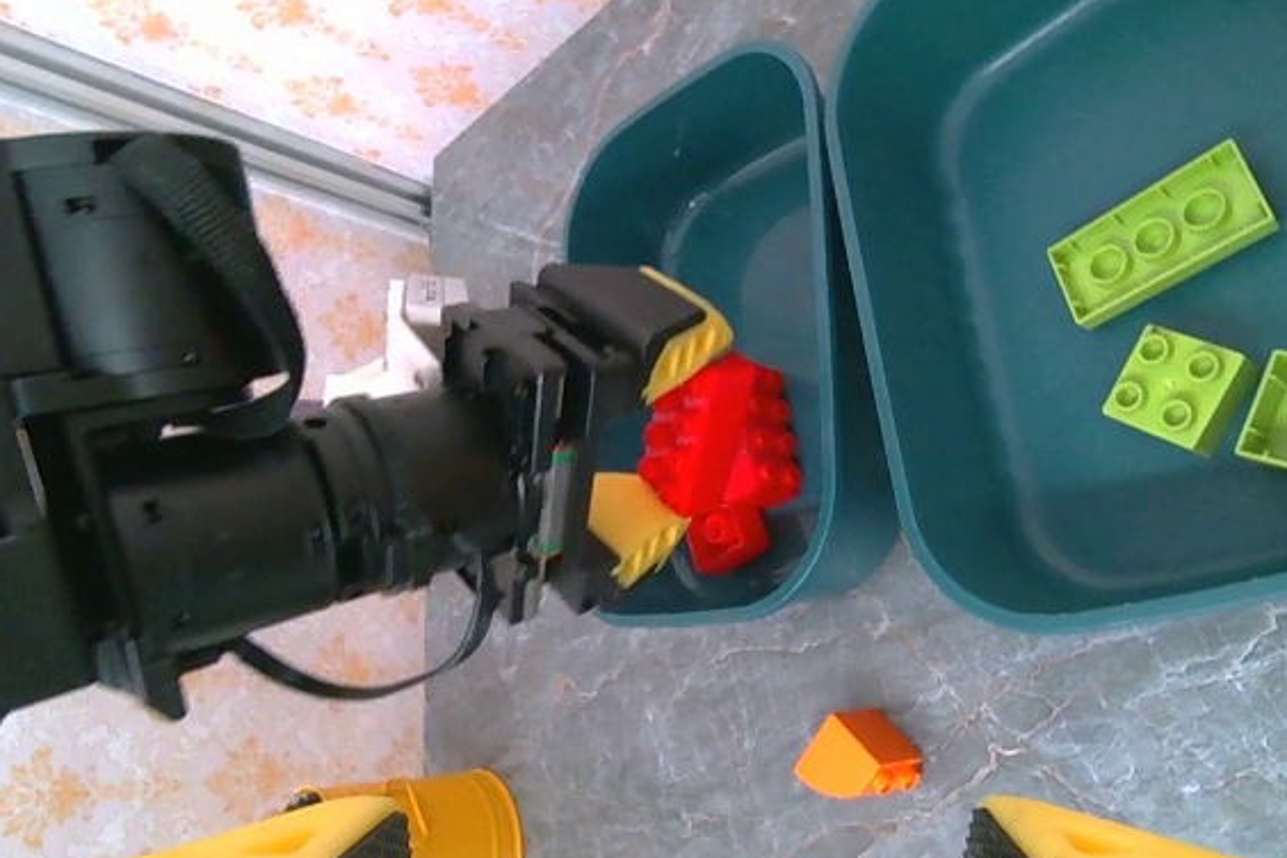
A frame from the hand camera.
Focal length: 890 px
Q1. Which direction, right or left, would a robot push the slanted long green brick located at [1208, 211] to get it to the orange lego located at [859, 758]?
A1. left

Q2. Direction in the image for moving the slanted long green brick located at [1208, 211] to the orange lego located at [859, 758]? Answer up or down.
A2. down

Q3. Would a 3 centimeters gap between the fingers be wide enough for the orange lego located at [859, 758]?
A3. nope

